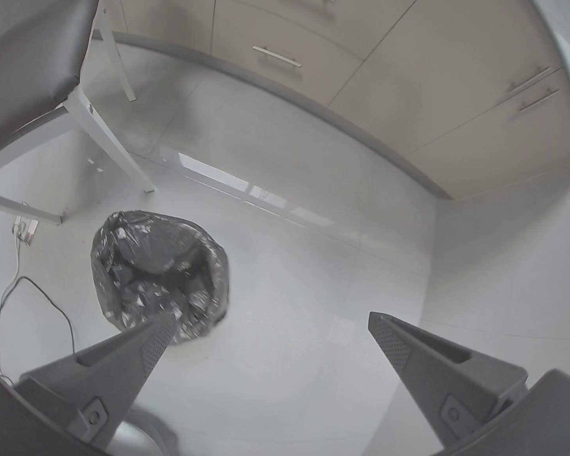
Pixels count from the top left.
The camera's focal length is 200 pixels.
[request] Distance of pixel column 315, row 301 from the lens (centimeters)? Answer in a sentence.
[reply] From the lens, pixel column 315, row 301 is about 66.6 cm away.
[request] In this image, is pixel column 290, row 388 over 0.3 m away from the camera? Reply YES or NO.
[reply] YES
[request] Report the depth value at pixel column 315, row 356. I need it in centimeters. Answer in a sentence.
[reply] Pixel column 315, row 356 is at a depth of 64.3 cm.
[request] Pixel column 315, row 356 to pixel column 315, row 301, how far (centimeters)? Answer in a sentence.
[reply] The actual distance between pixel column 315, row 356 and pixel column 315, row 301 is close to 19.9 cm.
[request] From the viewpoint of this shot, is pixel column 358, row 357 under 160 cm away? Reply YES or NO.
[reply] YES
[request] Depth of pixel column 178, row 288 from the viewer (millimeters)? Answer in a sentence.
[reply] Pixel column 178, row 288 has a depth from the camera of 354 mm.
